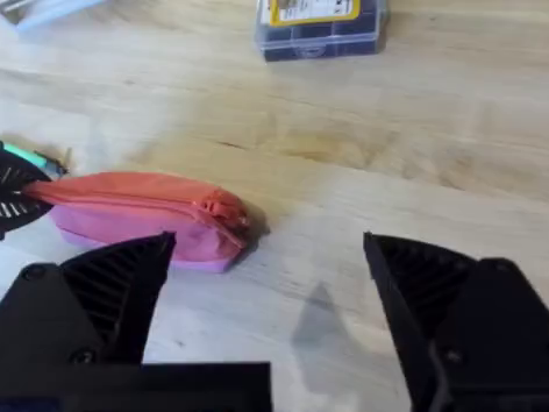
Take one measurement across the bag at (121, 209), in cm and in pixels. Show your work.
True size ≈ 21.3 cm
Edges: (25, 189), (246, 235)
Size in the image = sqrt((246 - 25)^2 + (235 - 189)^2) = 226 px
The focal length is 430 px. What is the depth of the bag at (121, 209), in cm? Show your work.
Depth = focal length * true size / size in the image = 430 * 21.3 / 226 = 40.5 cm
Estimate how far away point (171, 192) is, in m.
0.375
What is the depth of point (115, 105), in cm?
53.5
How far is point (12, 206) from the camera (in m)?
0.392
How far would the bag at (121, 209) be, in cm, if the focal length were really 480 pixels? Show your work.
Depth = focal length * true size / size in the image = 480 * 21.3 / 226 = 45.2 cm
